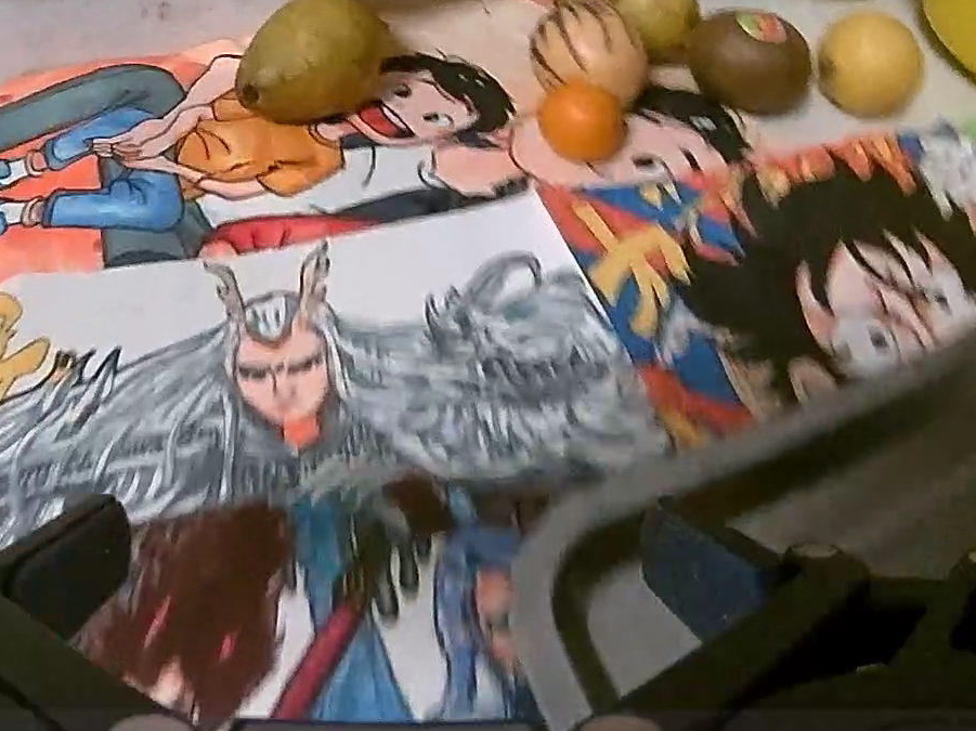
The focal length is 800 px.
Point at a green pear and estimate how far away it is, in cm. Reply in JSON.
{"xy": [311, 53], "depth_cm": 32.3}
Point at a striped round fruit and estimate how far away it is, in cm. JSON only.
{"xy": [587, 48], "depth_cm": 32.6}
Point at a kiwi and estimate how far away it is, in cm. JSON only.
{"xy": [750, 59], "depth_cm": 33.2}
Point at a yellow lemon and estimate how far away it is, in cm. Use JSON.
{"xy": [869, 64], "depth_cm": 33.6}
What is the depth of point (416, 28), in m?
0.398
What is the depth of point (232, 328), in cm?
26.5
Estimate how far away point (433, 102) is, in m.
0.366
